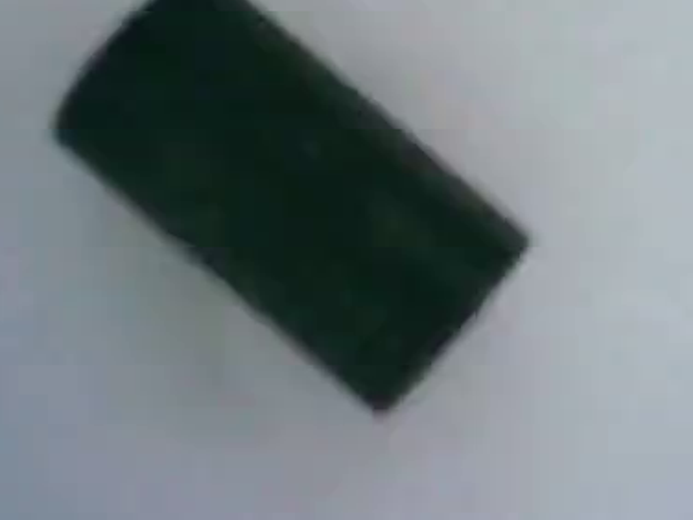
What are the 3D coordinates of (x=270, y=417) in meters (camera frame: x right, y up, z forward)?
(-0.015, -0.031, 0.172)

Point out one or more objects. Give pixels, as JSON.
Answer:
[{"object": "sleeve", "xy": [288, 187]}]

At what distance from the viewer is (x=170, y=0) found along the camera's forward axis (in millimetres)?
119

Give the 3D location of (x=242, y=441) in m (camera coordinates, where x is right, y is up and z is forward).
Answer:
(-0.021, -0.036, 0.173)

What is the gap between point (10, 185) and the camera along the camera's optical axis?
0.531 feet

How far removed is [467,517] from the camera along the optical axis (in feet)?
0.583

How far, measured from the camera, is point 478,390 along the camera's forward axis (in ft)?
0.568

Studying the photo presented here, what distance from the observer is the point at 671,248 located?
16.9 cm

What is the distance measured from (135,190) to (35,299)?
0.055m

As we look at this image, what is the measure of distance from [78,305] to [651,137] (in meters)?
0.119

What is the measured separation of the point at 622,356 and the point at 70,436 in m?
0.112

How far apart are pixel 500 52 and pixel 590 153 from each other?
0.028 metres

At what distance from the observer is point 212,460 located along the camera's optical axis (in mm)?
173

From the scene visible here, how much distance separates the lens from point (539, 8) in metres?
0.160

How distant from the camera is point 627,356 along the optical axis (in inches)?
6.82
